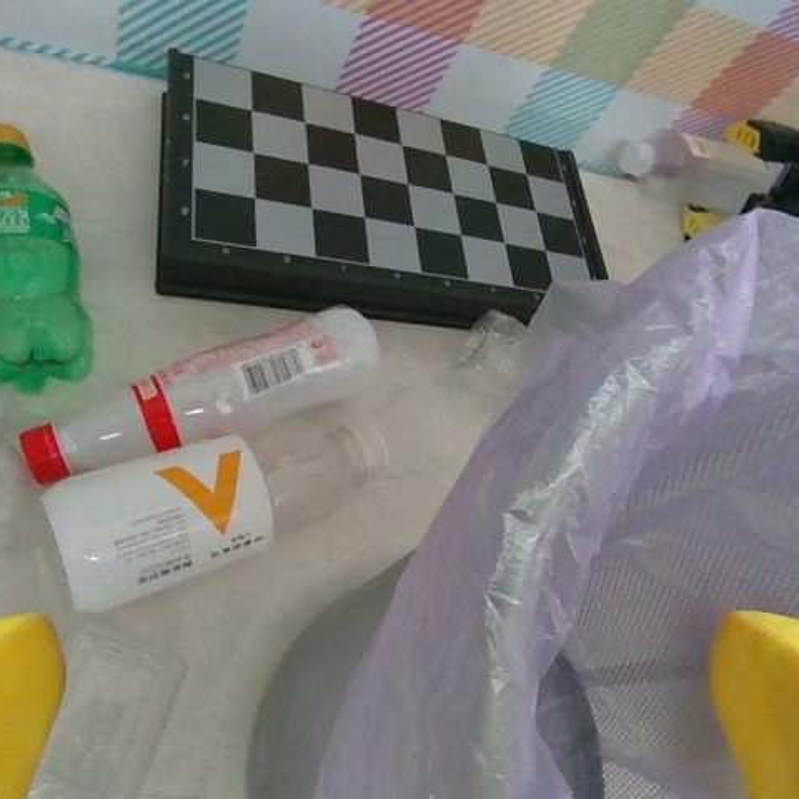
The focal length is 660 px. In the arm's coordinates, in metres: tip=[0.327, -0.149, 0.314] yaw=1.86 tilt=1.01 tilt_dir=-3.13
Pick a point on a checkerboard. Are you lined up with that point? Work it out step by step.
Checkerboard: pixel (310, 198)
Where the gripper would land, going straight down: (150, 722)
Offset right in the picture ≈ 0.051 m
Offset up in the picture ≈ 0.328 m
Picture right, in the arm's axes = (cos(yaw), sin(yaw)) = (cos(1.86), sin(1.86)) = (-0.285, 0.958)
Picture up, in the arm's axes = (-sin(yaw), cos(yaw)) = (-0.958, -0.285)
Move = offset right × picture right + offset up × picture up = 0.051 × (-0.285, 0.958) + 0.328 × (-0.958, -0.285) = (-0.329, -0.045) m
Target = tip + move = (0.327, -0.149) + (-0.329, -0.045) = (-0.002, -0.194) m
Distance to move = √((-0.329)² + (-0.045)²) = 0.332 m
Lined up (within 0.02 m)? 0.332 ≥ 0.02, so no
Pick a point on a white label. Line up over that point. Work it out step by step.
White label: pixel (143, 525)
Where the gripper would land, going straight down: (150, 722)
Offset right in the picture ≈ -0.023 m
Offset up in the picture ≈ 0.081 m
Picture right, in the arm's axes = (cos(yaw), sin(yaw)) = (cos(1.86), sin(1.86)) = (-0.285, 0.958)
Picture up, in the arm's axes = (-sin(yaw), cos(yaw)) = (-0.958, -0.285)
Move = offset right × picture right + offset up × picture up = -0.023 × (-0.285, 0.958) + 0.081 × (-0.958, -0.285) = (-0.071, -0.045) m
Target = tip + move = (0.327, -0.149) + (-0.071, -0.045) = (0.256, -0.194) m
Distance to move = √((-0.071)² + (-0.045)²) = 0.084 m
Lined up before the move (within 0.02 m)? 0.084 ≥ 0.02, so no
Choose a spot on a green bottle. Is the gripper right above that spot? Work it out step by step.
Green bottle: pixel (29, 333)
Where the gripper would land, going straight down: (150, 722)
Offset right in the picture ≈ -0.093 m
Offset up in the picture ≈ 0.177 m
Picture right, in the arm's axes = (cos(yaw), sin(yaw)) = (cos(1.86), sin(1.86)) = (-0.285, 0.958)
Picture up, in the arm's axes = (-sin(yaw), cos(yaw)) = (-0.958, -0.285)
Move = offset right × picture right + offset up × picture up = -0.093 × (-0.285, 0.958) + 0.177 × (-0.958, -0.285) = (-0.143, -0.140) m
Target = tip + move = (0.327, -0.149) + (-0.143, -0.140) = (0.184, -0.289) m
Distance to move = √((-0.143)² + (-0.140)²) = 0.200 m
Lined up (within 0.02 m)? 0.200 ≥ 0.02, so no
